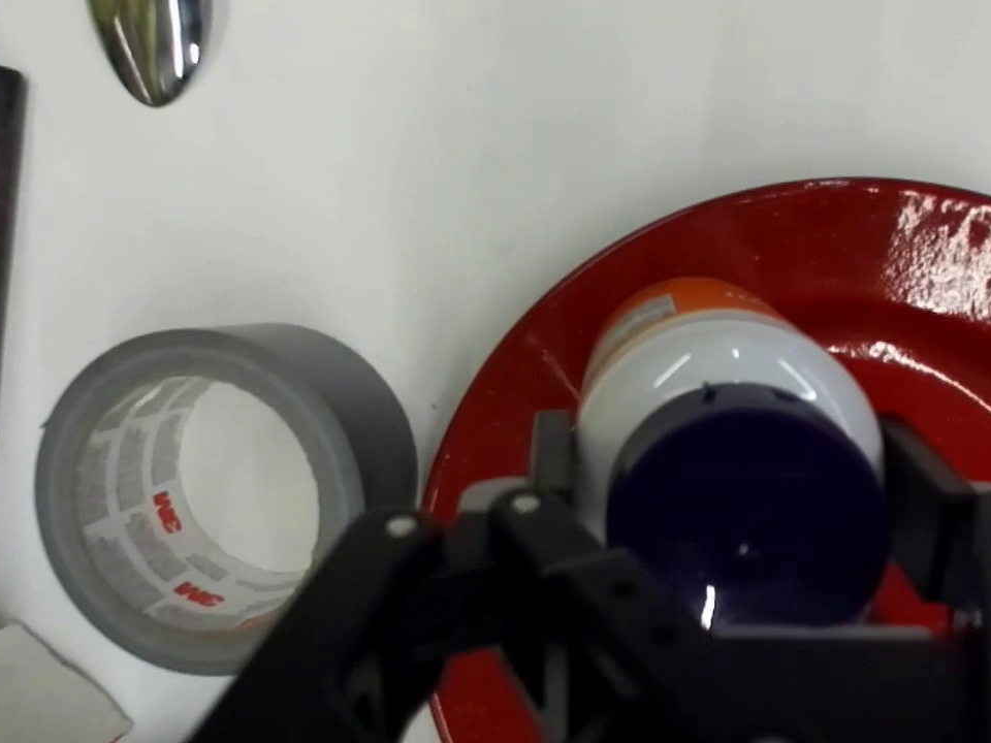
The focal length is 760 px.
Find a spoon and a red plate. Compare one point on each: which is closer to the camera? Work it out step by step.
Spoon: pixel (154, 53), depth: about 25.8 cm
Red plate: pixel (747, 238), depth: about 23.0 cm
Comparison: 23.0 < 25.8
Answer: red plate
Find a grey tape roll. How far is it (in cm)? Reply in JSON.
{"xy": [371, 433], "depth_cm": 24.4}
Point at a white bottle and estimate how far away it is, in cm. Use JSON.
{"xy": [747, 357], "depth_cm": 15.5}
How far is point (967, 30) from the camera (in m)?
0.233
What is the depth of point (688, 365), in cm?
15.5
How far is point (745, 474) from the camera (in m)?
0.139
